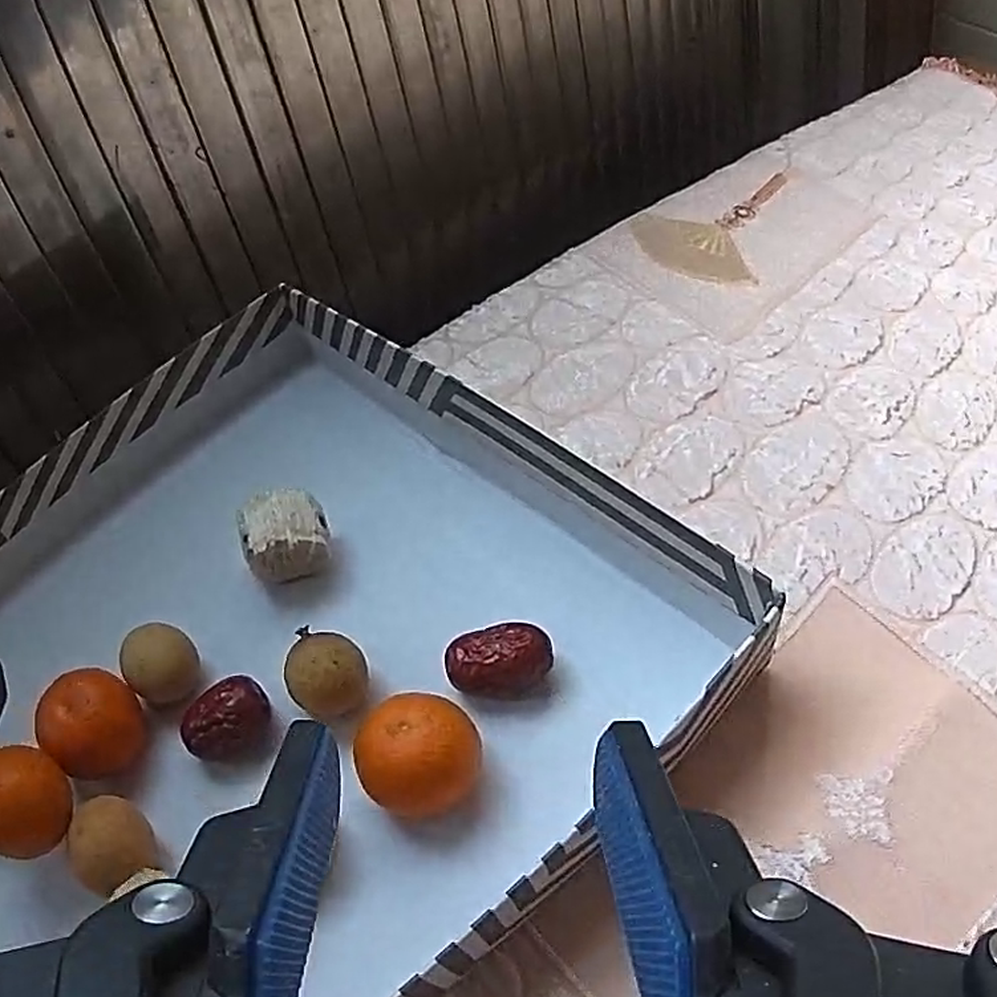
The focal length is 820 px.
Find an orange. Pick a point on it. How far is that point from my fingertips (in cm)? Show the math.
Where the fingertips would meet: at (458, 763), depth ≈ 12.9 cm
Orange: at (420, 749), depth ≈ 19.2 cm
Forward = object depth - fingertip depth = 19.2 - 12.9 = 6.3 cm
Right of the fingertips ≈ -0.9 cm
Down from the fingertips ≈ 1.4 cm
Distance = √(forward² + right² + down²) = √(6.3² + (-0.9)² + 1.4²) = 6.5 cm
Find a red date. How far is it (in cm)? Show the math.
Location: (509, 660)
Edge pixels: (445, 659), (552, 659)
Apparent span = 552 - 445 = 107 px
Actual span ≈ 2.9 cm
Distance from the camera = focal length · actual span / apparent span = 820 · 2.9 / 107 = 22.2 cm
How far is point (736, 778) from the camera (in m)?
0.197
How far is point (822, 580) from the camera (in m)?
0.227
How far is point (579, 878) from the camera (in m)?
0.191
